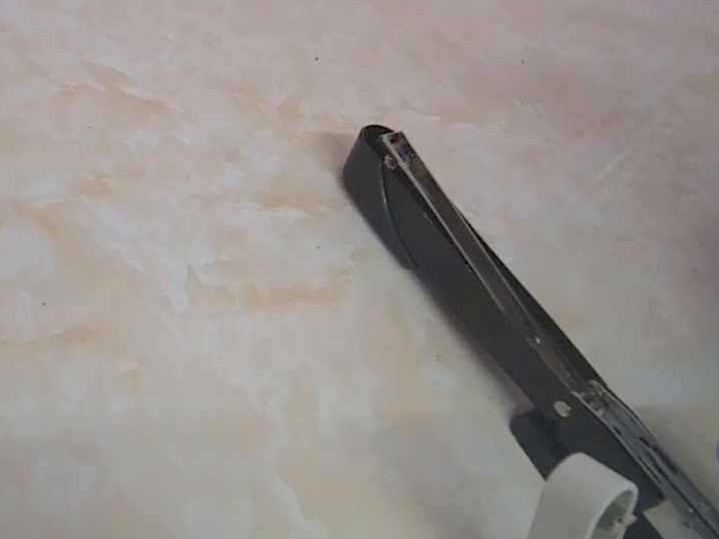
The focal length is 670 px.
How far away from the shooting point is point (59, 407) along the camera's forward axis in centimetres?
21.8

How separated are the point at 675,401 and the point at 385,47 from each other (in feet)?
0.77

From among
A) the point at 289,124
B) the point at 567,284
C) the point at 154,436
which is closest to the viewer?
the point at 154,436

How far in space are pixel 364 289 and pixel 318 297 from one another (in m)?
0.03

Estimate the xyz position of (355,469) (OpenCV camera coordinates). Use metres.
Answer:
(-0.004, 0.071, 0.267)

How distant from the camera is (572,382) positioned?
0.30m

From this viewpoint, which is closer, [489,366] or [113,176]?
[113,176]

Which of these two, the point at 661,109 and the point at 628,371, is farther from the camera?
the point at 661,109

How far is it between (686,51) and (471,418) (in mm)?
418

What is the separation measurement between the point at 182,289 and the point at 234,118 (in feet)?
0.36

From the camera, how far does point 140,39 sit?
349 mm

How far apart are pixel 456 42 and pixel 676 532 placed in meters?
0.30

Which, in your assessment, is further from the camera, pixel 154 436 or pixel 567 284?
pixel 567 284

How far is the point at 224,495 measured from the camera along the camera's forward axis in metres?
0.23

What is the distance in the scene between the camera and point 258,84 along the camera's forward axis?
37.1 cm

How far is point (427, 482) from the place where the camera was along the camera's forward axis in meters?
0.28

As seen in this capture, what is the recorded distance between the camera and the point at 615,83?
0.54m

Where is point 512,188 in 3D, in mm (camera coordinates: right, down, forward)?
(75, -41, 415)

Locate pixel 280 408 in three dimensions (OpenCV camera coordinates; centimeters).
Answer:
(-3.2, 5.1, 26.4)

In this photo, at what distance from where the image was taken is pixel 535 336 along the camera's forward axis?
1.027 feet

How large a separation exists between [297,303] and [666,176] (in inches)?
11.27

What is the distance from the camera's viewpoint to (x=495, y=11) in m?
0.54

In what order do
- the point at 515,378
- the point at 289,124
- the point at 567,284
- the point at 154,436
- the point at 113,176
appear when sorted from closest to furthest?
the point at 154,436
the point at 113,176
the point at 515,378
the point at 289,124
the point at 567,284
